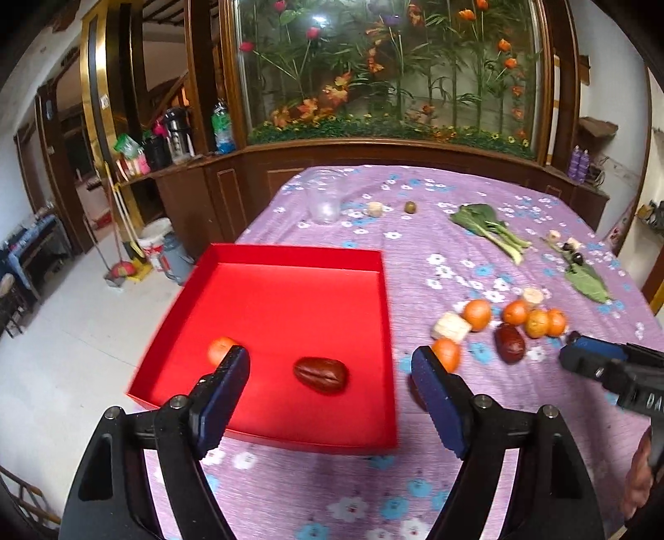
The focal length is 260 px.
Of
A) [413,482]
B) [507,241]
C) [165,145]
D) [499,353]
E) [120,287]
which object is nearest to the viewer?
[413,482]

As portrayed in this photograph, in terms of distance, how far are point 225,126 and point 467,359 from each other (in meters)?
1.51

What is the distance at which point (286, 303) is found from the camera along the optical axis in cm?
29.2

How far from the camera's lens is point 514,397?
7.18 inches

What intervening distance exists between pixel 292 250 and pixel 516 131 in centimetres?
156.3

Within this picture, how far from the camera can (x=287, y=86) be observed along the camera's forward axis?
1.08 metres

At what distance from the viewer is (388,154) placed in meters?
1.20

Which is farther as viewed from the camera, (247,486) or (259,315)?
(259,315)

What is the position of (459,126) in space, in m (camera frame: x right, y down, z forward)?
(0.710, -0.850, 1.099)

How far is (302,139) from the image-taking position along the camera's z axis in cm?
122.8

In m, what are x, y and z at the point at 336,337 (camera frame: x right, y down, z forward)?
(0.006, 0.059, 0.257)

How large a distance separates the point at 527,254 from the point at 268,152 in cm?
132.9

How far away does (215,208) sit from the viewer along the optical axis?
4.533 feet

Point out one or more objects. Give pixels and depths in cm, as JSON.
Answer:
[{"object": "red tray", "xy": [289, 257], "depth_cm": 33.3}, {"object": "date", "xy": [321, 375], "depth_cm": 19.9}]

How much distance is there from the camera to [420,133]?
1.15m

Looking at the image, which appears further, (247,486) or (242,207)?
(242,207)

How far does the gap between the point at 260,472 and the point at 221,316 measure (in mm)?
178

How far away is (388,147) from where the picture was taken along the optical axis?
3.845 ft
